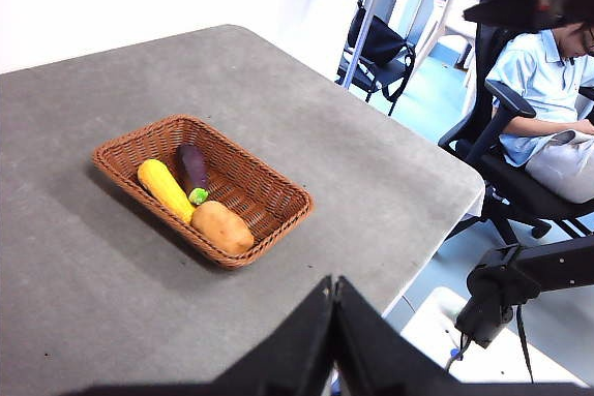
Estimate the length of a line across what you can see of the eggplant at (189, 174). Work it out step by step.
Physical span: about 4.2 cm
Edge pixels: (180, 176), (206, 172)
Apparent span = sqrt((206 - 180)^2 + (176 - 172)^2) = 26 px
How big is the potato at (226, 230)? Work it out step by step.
Physical span: about 9.3 cm
Edge pixels: (198, 206), (247, 249)
Apparent span = sqrt((247 - 198)^2 + (249 - 206)^2) = 65 px
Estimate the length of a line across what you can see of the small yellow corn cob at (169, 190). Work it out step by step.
Physical span: about 10.6 cm
Edge pixels: (142, 163), (192, 213)
Apparent span = sqrt((192 - 142)^2 + (213 - 163)^2) = 71 px
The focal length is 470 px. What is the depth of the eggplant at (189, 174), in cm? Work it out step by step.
Distance from the camera = focal length * physical span / apparent span = 470 * 4.2 / 26 = 75.9 cm
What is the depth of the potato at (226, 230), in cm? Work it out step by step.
Distance from the camera = focal length * physical span / apparent span = 470 * 9.3 / 65 = 67.2 cm
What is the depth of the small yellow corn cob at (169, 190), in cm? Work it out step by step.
Distance from the camera = focal length * physical span / apparent span = 470 * 10.6 / 71 = 70.2 cm
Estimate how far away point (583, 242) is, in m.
0.556
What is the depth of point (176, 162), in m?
0.778
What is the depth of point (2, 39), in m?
0.773
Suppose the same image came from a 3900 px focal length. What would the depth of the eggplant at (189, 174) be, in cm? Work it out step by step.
Distance from the camera = focal length * physical span / apparent span = 3900 * 4.2 / 26 = 630.0 cm
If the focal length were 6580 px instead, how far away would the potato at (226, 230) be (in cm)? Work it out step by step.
Distance from the camera = focal length * physical span / apparent span = 6580 * 9.3 / 65 = 941.4 cm
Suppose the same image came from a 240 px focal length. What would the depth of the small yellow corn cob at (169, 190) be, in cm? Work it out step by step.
Distance from the camera = focal length * physical span / apparent span = 240 * 10.6 / 71 = 35.8 cm
